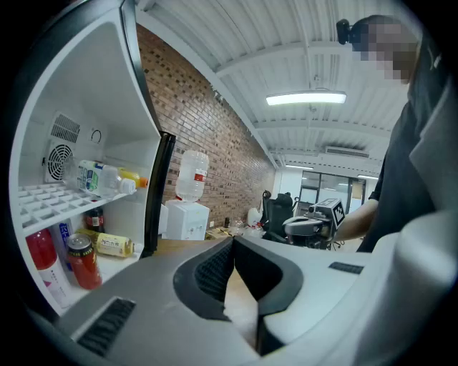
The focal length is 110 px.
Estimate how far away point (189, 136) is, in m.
1.23
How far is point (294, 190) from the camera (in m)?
4.50
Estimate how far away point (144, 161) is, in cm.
31.8
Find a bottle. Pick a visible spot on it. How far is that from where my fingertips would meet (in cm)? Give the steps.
Where the fingertips would meet: at (237, 231), depth ≈ 11.0 cm
Bottle: at (195, 161), depth ≈ 89.6 cm
Ahead = object depth - fingertip depth = 89.6 - 11.0 = 78.6 cm
Right of the fingertips ≈ -31.1 cm
Down from the fingertips ≈ -22.4 cm
Distance = sqrt(ahead^2 + right^2 + down^2) = sqrt(78.6^2 + (-31.1)^2 + (-22.4)^2) = 87.4 cm
